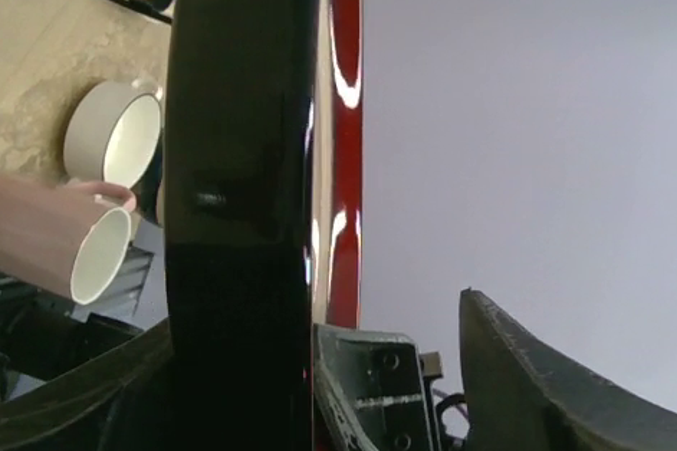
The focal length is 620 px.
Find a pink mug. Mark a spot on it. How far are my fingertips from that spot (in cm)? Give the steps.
Where the fingertips would meet: pixel (347, 294), depth ≈ 14.8 cm
Pink mug: pixel (42, 231), depth ≈ 46.1 cm
Ahead = object depth - fingertip depth = 46.1 - 14.8 = 31.3 cm
Right of the fingertips ≈ -24.4 cm
Down from the fingertips ≈ 0.6 cm
Straight-line distance = √(ahead² + right² + down²) = √(31.3² + (-24.4)² + 0.6²) = 39.7 cm
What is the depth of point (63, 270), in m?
0.454
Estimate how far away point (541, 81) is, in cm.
86.0
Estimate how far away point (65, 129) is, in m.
0.584
